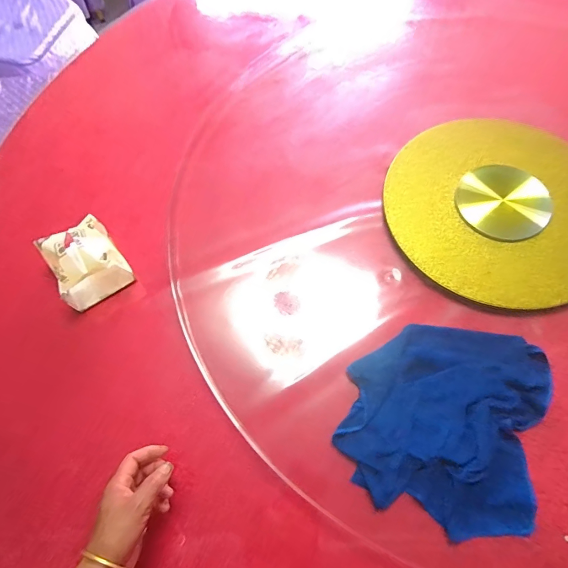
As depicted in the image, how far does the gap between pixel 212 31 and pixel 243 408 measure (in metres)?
0.822

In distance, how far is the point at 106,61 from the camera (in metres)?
0.797

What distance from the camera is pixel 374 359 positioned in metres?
0.517

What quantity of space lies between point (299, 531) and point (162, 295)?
0.393 meters

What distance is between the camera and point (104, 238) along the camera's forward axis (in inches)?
23.03

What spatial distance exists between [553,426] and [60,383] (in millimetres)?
700

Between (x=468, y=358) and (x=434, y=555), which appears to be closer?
(x=434, y=555)

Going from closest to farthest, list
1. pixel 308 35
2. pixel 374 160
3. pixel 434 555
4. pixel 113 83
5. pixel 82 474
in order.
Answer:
1. pixel 434 555
2. pixel 82 474
3. pixel 374 160
4. pixel 113 83
5. pixel 308 35

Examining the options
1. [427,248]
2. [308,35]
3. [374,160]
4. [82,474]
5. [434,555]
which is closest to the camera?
[434,555]

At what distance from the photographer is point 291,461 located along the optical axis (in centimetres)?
46.8

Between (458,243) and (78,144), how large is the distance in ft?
2.282

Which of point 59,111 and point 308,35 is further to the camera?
point 308,35

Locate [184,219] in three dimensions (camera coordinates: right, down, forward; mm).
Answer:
(-167, -105, 643)

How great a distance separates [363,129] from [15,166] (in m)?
0.650

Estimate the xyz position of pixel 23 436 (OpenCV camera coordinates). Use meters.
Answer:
(-0.372, 0.219, 0.509)

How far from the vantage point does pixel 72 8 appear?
1520 mm

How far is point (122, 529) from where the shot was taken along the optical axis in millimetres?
348

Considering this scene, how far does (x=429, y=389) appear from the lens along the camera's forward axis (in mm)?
480

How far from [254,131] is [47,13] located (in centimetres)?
135.1

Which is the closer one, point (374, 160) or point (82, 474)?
point (82, 474)

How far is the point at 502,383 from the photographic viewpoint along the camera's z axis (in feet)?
1.573

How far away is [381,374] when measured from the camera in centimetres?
50.1

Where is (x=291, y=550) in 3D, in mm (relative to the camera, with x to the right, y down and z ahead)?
(9, 333, 427)
